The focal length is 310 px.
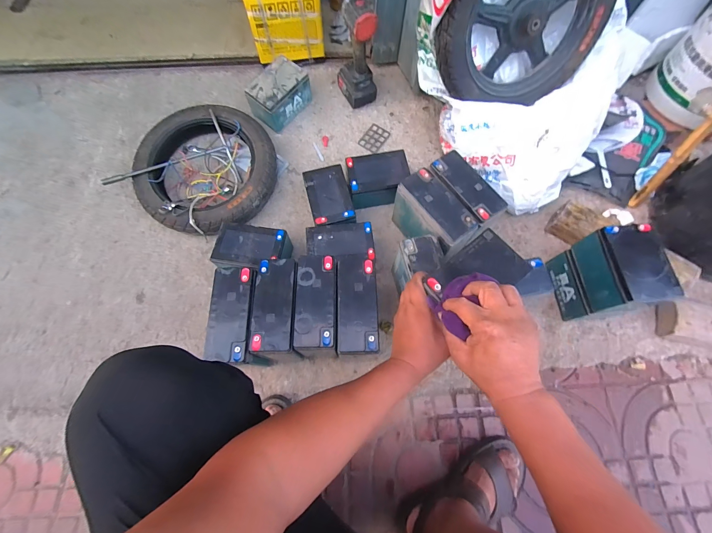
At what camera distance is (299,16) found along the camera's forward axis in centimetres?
83.0

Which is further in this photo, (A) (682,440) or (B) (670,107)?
(B) (670,107)

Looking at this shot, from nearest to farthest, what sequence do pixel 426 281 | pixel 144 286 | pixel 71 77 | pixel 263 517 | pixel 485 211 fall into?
pixel 263 517
pixel 426 281
pixel 485 211
pixel 144 286
pixel 71 77

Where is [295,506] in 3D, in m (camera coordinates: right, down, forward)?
(-0.056, 0.219, 0.281)

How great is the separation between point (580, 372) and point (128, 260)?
1.131m

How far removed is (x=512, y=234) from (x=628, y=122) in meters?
0.453

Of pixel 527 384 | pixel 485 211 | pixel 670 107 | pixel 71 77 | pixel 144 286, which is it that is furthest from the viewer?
pixel 71 77

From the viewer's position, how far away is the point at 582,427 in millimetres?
690

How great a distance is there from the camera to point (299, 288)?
1.868 feet

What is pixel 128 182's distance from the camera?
2.792ft

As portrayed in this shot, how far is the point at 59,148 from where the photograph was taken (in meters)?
0.866

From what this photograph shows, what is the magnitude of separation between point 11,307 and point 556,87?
4.551ft

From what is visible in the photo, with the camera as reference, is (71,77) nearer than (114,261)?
No

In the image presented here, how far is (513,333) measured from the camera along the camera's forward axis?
36.1 centimetres

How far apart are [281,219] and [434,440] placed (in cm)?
64.5

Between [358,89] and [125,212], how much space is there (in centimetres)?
71.2

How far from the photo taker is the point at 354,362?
2.249 feet

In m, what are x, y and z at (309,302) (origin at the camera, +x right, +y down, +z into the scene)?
(-0.085, 0.067, 0.563)

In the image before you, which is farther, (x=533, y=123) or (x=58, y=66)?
(x=58, y=66)

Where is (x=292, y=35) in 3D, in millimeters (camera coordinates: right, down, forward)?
(-180, -652, 866)

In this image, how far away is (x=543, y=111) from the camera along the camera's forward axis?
0.681m

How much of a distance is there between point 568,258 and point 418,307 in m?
0.454

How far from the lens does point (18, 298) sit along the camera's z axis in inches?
28.70
